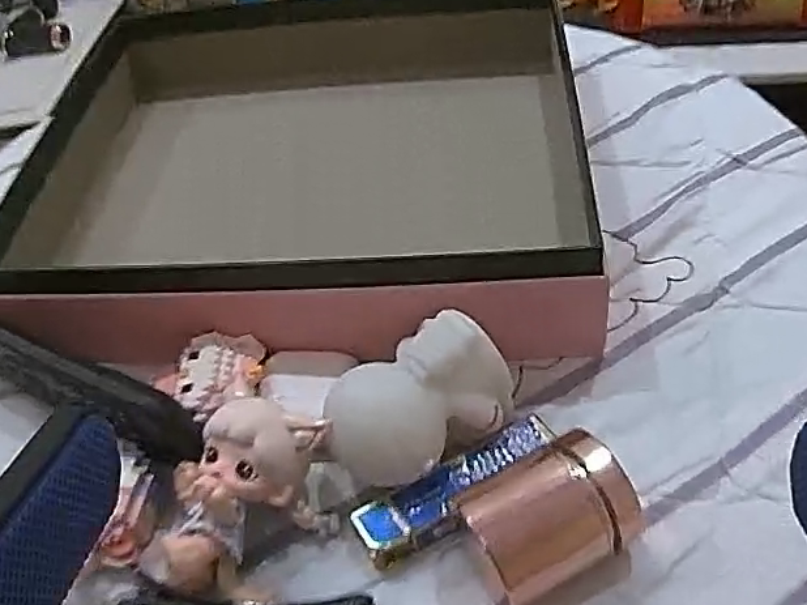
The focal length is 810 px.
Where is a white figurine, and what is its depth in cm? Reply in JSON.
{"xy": [447, 392], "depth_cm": 27.8}
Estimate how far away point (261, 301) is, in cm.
31.0
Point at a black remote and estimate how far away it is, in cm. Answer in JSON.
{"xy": [149, 416], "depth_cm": 27.0}
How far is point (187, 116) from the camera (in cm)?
48.7
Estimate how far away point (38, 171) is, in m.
0.38
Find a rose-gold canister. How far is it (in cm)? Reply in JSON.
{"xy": [563, 511], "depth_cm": 23.6}
